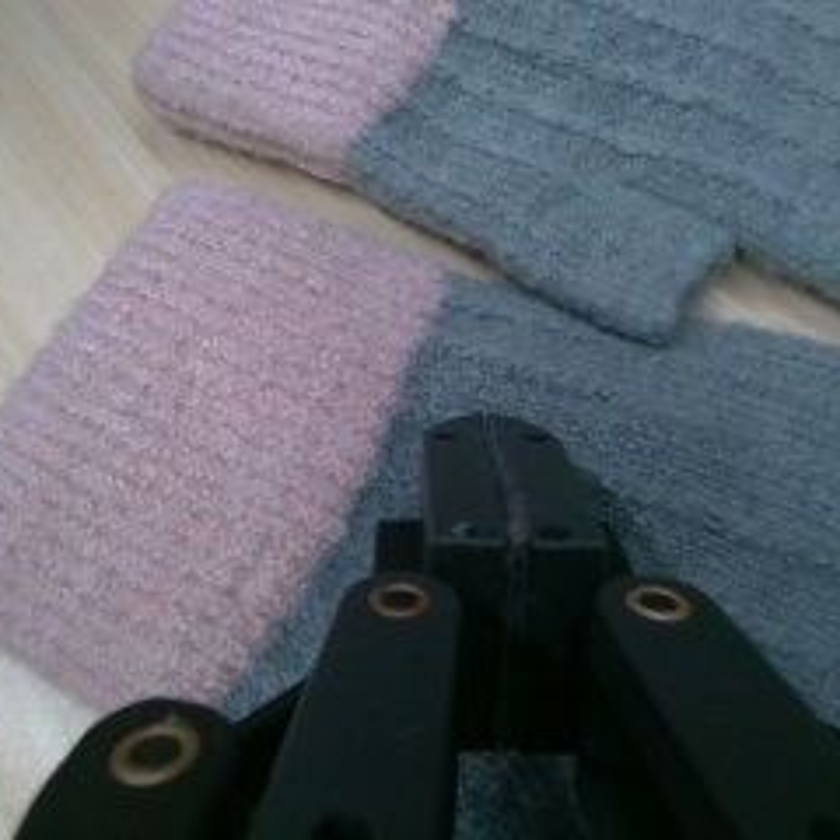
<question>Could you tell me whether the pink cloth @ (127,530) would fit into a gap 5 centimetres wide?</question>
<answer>Nope</answer>
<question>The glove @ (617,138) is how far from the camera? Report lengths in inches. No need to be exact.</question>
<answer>Approx. 5 inches</answer>
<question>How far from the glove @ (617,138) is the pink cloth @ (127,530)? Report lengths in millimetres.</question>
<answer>Approx. 104 millimetres</answer>
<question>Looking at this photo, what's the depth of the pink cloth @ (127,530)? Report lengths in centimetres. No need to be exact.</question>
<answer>Approx. 11 centimetres</answer>
